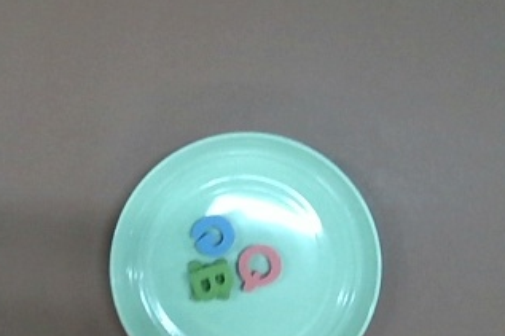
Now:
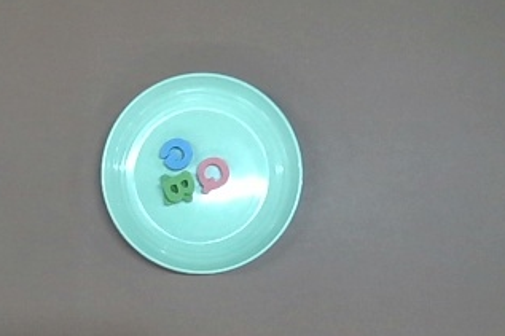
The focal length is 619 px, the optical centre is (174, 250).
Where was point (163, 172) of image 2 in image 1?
[192, 257]
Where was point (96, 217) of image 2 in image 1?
[100, 305]
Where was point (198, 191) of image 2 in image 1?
[237, 288]
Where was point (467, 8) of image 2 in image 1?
out of view
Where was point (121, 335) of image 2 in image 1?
out of view
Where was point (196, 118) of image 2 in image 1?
[244, 189]
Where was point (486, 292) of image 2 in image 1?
out of view
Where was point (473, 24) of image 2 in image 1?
out of view
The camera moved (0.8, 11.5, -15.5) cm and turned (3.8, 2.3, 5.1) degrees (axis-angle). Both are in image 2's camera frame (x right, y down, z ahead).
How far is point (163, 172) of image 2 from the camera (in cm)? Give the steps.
Same point in image 1: (192, 257)
Lens distortion: small
Without the rotation = (192, 257) rotated by (-3.8, -2.3, -5.1) degrees = (170, 298)
Disparity in y = 298 - 172 = 126 px
Pixels from centre = 298 - 250 = 48 px
Depth = (focal length · move down - pixels from centre · move ahead) / disparity = (619 · 11.5 - 48 · (-15.5)) / 126 = (7118.5 - (-744)) / 126 = 7862.5 / 126 = 62.4 cm
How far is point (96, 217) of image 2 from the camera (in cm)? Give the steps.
Same point in image 1: (100, 305)
Lens distortion: small
Without the rotation = (100, 305) rotated by (-3.8, -2.3, -5.1) degrees = (81, 355)
Disparity in y = 355 - 217 = 138 px
Pixels from centre = 355 - 250 = 105 px
Depth = (focal length · move down - pixels from centre · move ahead) / disparity = (619 · 11.5 - 105 · (-15.5)) / 138 = (7118.5 - (-1627.5)) / 138 = 8746 / 138 = 63.4 cm
